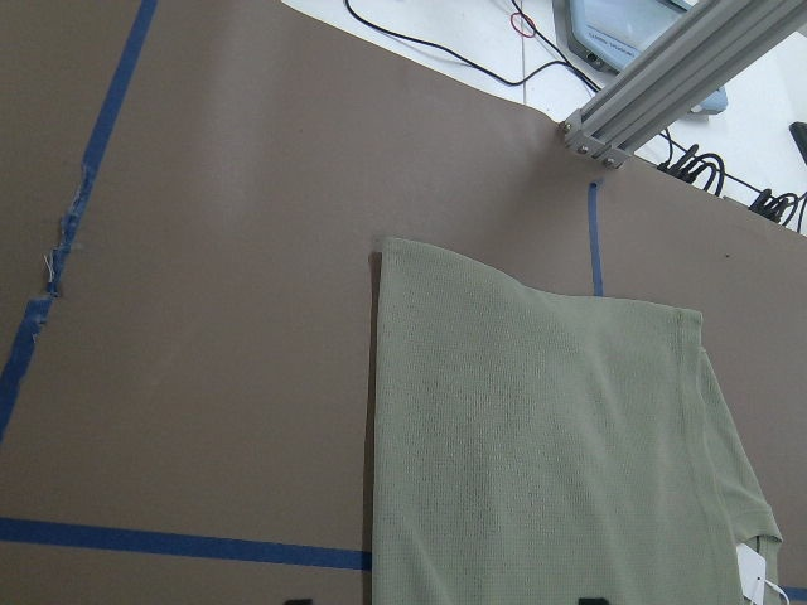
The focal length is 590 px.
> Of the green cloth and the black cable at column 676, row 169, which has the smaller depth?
green cloth
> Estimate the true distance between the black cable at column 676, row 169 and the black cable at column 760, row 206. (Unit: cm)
15.5
